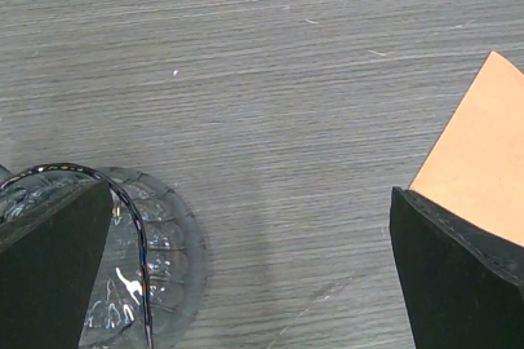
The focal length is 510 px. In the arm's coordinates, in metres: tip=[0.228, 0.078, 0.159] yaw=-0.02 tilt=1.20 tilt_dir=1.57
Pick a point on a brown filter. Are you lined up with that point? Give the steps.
Brown filter: pixel (519, 167)
Going straight down, the gripper lands at: (262, 254)
Error right in the picture ≈ 0.155 m
Error up in the picture ≈ 0.053 m
Picture right, in the arm's axes = (cos(yaw), sin(yaw)) = (cos(-0.02), sin(-0.02)) = (1.000, -0.020)
Picture up, in the arm's axes = (-sin(yaw), cos(yaw)) = (0.020, 1.000)
Move = error right × picture right + error up × picture up = 0.155 × (1.000, -0.020) + 0.053 × (0.020, 1.000) = (0.156, 0.050) m
Target = tip + move = (0.228, 0.078) + (0.156, 0.050) = (0.384, 0.128) m
Length of the move = √(0.156² + 0.050²) = 0.164 m
Lined up (within 0.02 m)? 0.164 ≥ 0.02, so no
